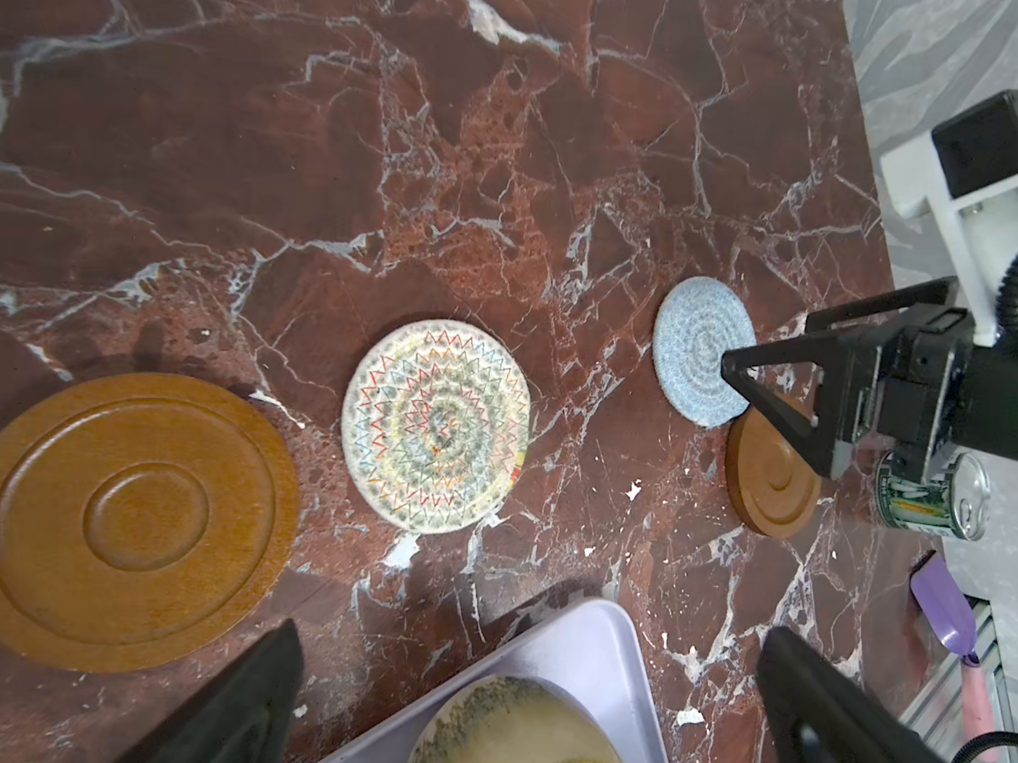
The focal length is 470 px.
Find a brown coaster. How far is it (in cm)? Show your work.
Location: (126, 514)
Opposite edges: (62, 392), (187, 652)
Apparent size = √((187 − 62)² + (652 − 392)²) = 288 px
Real size ≈ 10.7 cm
Distance = focal length × real size / apparent size = 470 × 10.7 / 288 = 17.5 cm
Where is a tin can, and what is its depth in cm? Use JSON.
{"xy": [945, 505], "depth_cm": 41.8}
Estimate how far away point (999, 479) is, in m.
0.533
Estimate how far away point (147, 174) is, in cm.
20.4
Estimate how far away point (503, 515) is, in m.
0.275
